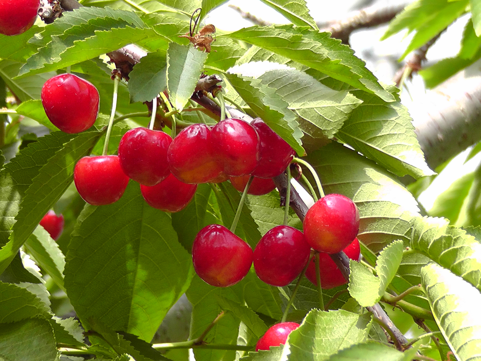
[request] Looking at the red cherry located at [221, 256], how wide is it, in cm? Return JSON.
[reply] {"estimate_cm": 2}
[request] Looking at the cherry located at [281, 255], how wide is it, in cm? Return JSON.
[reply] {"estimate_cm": 2}
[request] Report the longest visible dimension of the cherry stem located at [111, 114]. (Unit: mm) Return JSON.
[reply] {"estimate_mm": 31}
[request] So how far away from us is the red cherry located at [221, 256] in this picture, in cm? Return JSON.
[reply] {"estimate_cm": 25}
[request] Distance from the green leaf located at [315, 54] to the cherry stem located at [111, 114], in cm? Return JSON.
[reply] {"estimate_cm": 8}
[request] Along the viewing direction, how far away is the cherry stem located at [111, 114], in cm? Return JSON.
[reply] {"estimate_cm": 27}
